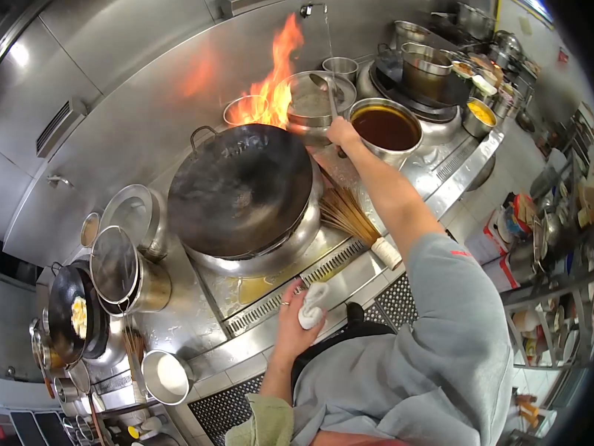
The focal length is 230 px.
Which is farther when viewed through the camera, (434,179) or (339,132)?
(434,179)

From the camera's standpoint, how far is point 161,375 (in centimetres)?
51.2

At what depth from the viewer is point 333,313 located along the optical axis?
53.53 inches

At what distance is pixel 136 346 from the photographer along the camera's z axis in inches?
22.44

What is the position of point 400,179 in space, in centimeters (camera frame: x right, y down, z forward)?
(18.3, -7.5, 36.5)

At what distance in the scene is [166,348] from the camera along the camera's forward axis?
0.600 meters

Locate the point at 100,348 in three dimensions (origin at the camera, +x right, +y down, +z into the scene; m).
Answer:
(-0.745, 0.498, 0.531)

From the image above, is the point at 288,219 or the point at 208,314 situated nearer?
the point at 288,219

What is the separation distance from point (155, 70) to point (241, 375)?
5.477 feet

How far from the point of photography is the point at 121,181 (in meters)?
0.759

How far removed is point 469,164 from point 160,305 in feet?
4.130

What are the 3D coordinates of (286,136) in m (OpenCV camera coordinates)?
(-0.028, -0.257, 0.647)

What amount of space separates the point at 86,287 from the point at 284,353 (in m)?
0.749

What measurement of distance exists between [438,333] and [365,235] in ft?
1.529

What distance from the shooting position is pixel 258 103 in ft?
2.137

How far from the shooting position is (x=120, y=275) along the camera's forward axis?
53.2cm

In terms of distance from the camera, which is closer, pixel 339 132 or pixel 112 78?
pixel 339 132

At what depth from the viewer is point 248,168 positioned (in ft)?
2.339

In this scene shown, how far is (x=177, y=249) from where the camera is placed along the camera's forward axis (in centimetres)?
76.4

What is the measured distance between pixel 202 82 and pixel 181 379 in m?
1.100

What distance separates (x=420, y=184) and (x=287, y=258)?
541 mm
